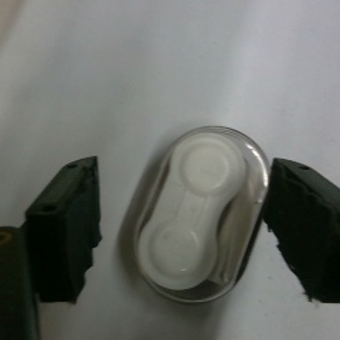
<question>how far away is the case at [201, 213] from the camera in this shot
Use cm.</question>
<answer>Around 10.6 cm.</answer>
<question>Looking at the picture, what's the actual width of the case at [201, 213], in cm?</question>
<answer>Somewhere near 4.0 cm.</answer>
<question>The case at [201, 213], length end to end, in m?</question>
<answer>It's about 0.064 m long.</answer>
